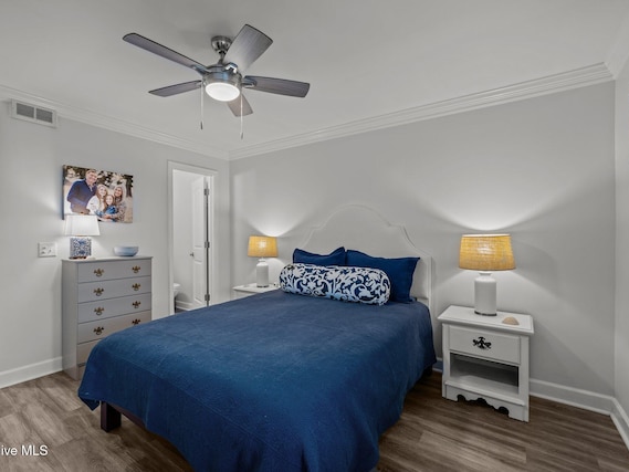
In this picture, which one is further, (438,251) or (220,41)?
(438,251)

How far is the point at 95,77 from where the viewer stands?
2.44m

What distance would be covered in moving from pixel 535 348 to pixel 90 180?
4.24m

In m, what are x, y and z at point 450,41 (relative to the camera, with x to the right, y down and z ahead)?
(0.85, -1.22, 2.09)

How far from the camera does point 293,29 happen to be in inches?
76.1

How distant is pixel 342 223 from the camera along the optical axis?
3.58m

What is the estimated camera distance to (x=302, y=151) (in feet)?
12.9

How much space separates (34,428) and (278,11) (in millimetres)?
2960

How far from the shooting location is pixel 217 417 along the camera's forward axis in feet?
4.16

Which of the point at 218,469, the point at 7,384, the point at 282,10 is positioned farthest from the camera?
the point at 7,384

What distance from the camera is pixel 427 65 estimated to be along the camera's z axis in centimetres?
238

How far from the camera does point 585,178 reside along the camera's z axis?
2.48 metres

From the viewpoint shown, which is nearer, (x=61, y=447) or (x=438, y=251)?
(x=61, y=447)

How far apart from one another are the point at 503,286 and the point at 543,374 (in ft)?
2.31

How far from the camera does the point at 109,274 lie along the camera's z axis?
9.88 ft

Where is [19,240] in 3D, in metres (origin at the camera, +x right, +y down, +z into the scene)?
(-2.55, 0.04, 2.71)

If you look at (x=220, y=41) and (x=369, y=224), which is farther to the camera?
(x=369, y=224)

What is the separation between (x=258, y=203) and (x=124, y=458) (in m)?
3.07

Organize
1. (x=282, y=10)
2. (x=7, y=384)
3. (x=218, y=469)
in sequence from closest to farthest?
1. (x=218, y=469)
2. (x=282, y=10)
3. (x=7, y=384)

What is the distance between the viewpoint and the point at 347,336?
1848mm

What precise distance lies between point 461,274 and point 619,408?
1272 millimetres

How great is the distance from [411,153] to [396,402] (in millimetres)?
2273

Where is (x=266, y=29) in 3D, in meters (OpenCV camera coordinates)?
(-0.28, -1.23, 1.93)
